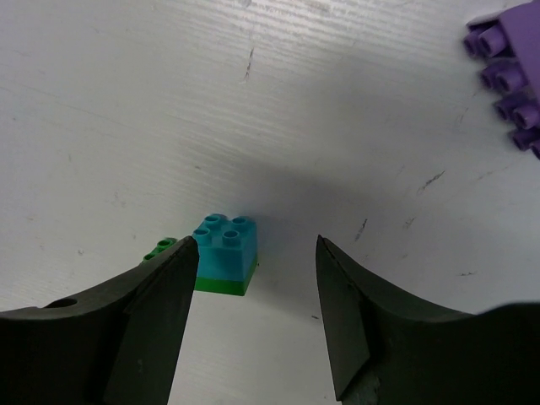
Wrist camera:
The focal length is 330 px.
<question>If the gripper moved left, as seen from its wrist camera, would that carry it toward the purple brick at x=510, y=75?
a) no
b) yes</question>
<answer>a</answer>
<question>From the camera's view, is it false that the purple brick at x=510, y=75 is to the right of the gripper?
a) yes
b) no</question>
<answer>b</answer>
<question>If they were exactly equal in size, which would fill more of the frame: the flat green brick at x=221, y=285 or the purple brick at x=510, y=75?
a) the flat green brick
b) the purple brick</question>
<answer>b</answer>
